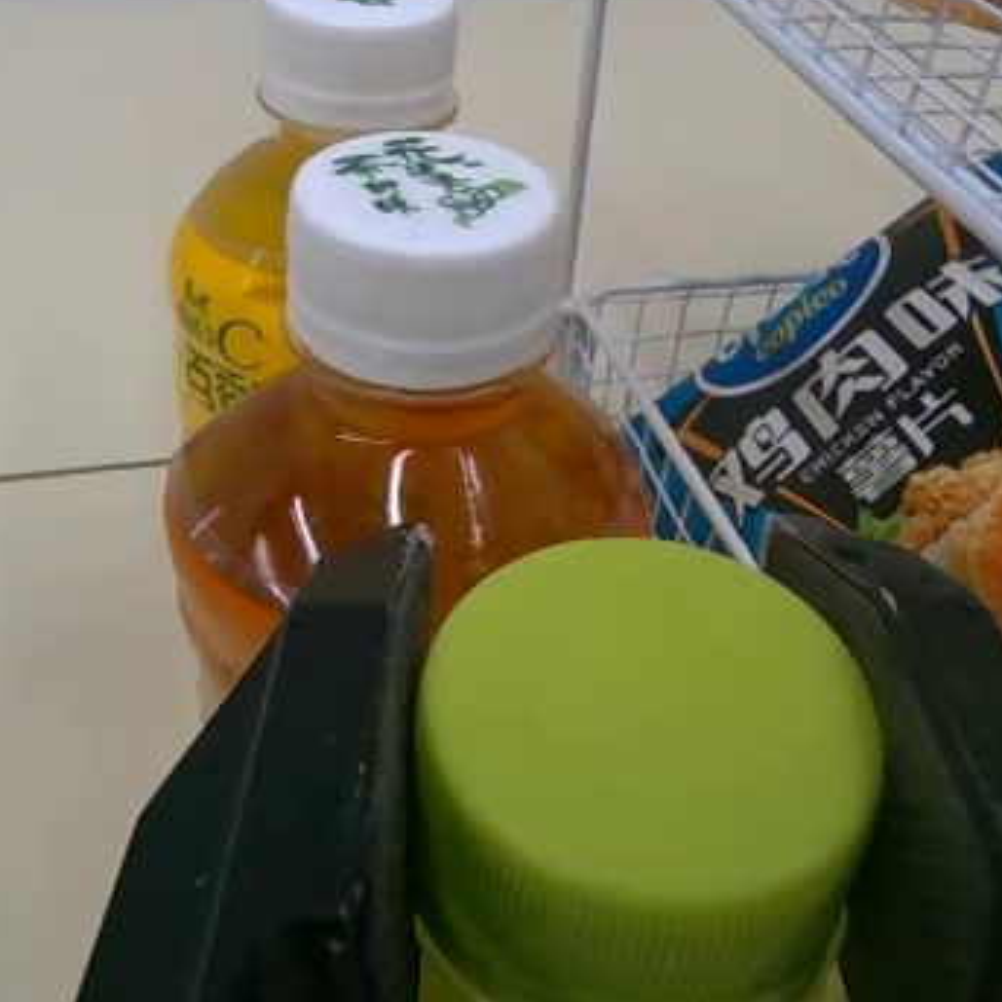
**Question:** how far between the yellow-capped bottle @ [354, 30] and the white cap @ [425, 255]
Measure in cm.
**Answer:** approx 6.2 centimeters

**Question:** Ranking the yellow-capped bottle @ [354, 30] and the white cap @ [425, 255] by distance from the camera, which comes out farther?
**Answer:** Looks like the yellow-capped bottle.

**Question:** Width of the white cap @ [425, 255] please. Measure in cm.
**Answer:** 2.8 centimeters wide.

